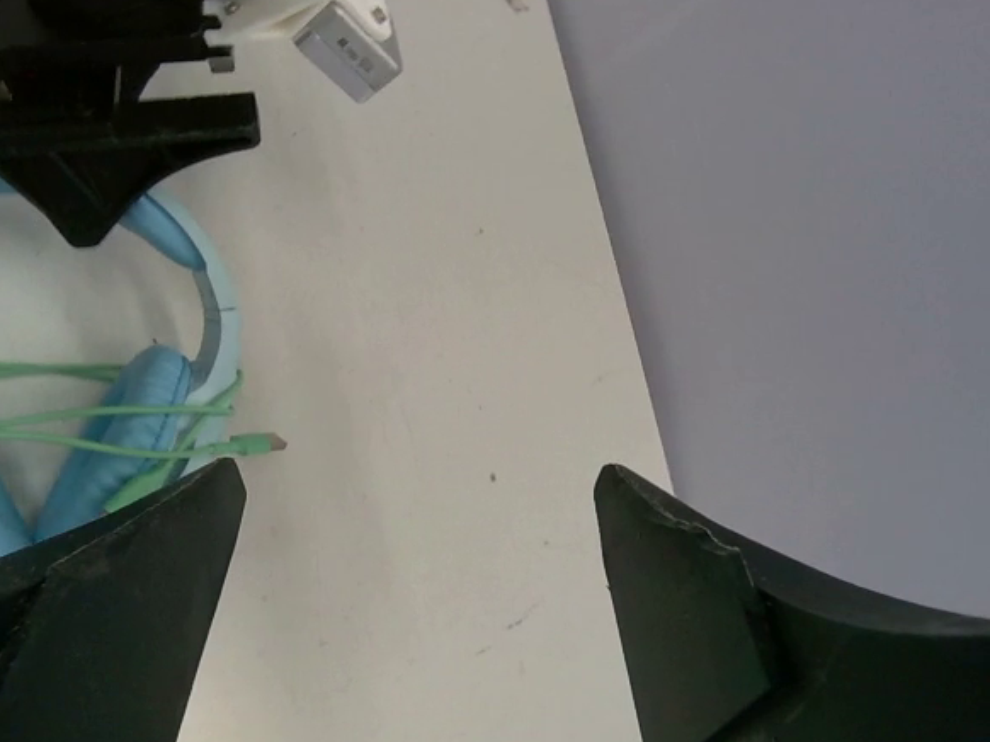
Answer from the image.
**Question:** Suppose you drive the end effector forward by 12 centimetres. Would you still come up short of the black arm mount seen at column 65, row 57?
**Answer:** Yep

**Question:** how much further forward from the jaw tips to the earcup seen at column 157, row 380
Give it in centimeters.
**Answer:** 12.4 centimetres

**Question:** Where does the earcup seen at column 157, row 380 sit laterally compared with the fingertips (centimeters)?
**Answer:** 13.0 centimetres left

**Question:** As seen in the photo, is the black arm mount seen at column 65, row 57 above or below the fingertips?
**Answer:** Above

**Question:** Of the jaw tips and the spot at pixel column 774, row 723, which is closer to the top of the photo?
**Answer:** The jaw tips

